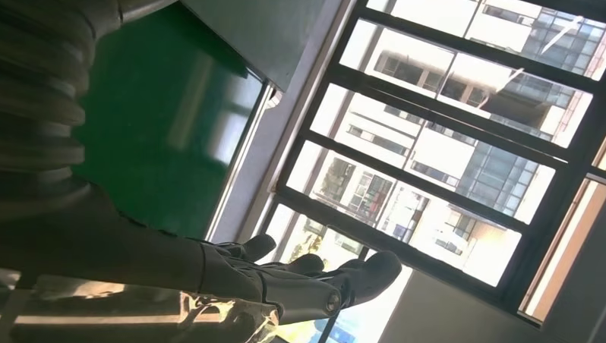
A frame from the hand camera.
(1) Verify: pixel [550, 260] has smaller depth from the camera than pixel [130, 48]. Yes or no?
Solution: no
(2) For this image, is the camera closer to pixel [228, 103] or not, when compared with pixel [458, 285]? Yes or no?
Solution: yes
(3) Need depth of pixel [352, 58] from the camera. Tell me briefly.
Solution: Close to 2.77m.
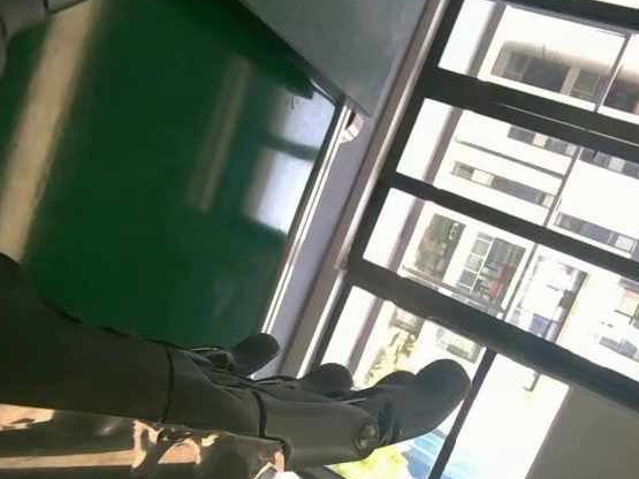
(4) Verify: pixel [112, 90] has smaller depth from the camera than pixel [518, 242]. Yes or no?
Solution: yes
(5) Need depth of pixel [583, 96] from the camera. Tell me briefly.
Solution: Close to 2.46m.
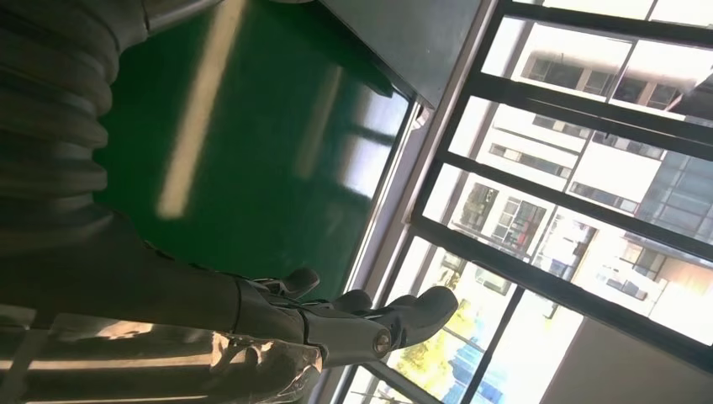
(6) Need depth of pixel [490, 98] from the camera. Tell me briefly.
Solution: Close to 2.56m.
